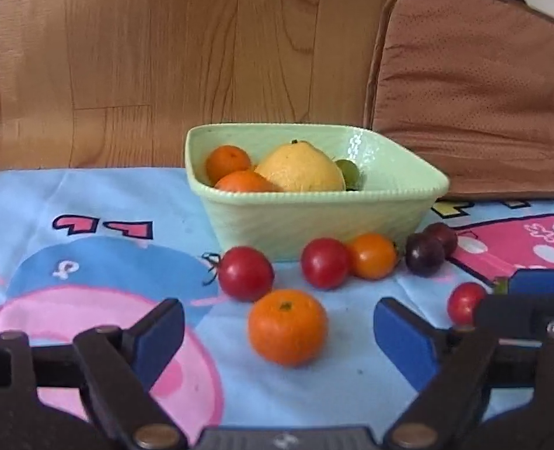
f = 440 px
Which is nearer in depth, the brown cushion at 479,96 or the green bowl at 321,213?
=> The green bowl is nearer.
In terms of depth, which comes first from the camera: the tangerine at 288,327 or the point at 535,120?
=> Going with the tangerine at 288,327.
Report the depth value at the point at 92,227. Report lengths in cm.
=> 28.9 centimetres from the camera.
